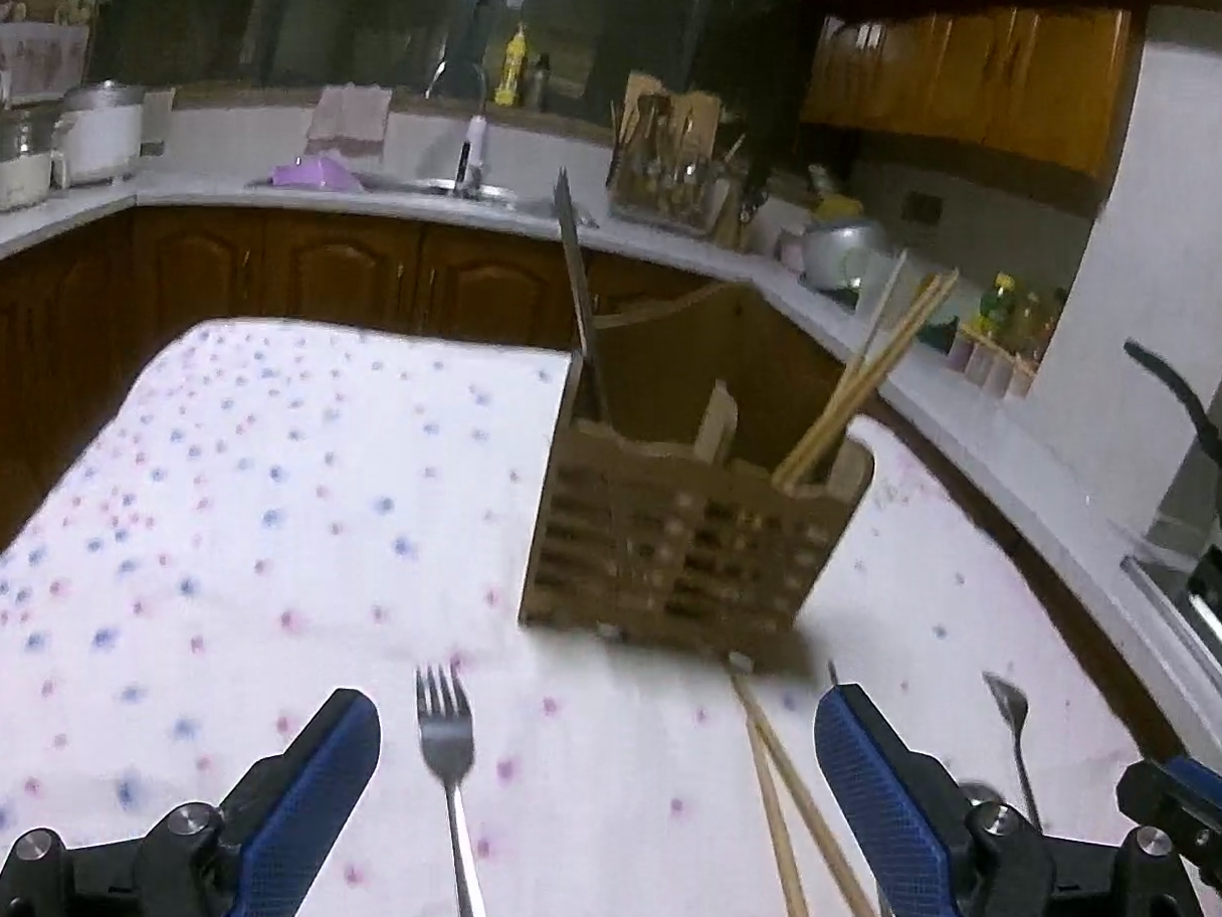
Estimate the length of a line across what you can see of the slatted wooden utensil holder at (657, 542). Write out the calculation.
Real size ≈ 19.0 cm
Edge pixels: (674, 647), (745, 289)
Size in the image = √((745 − 674)² + (647 − 289)²) = 365 px
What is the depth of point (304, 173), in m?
1.181
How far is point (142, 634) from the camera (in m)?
0.239
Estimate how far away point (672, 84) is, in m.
1.568
